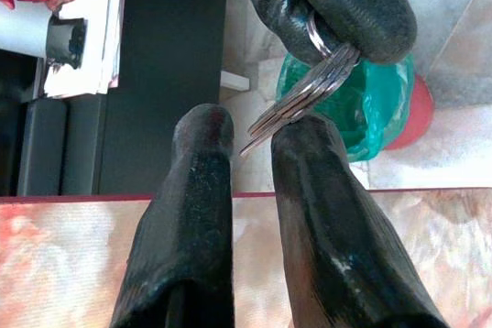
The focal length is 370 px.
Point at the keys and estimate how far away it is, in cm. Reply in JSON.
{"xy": [296, 100], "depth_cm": 9.1}
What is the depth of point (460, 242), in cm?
38.7
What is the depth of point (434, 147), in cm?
79.8
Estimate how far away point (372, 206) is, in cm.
6.7
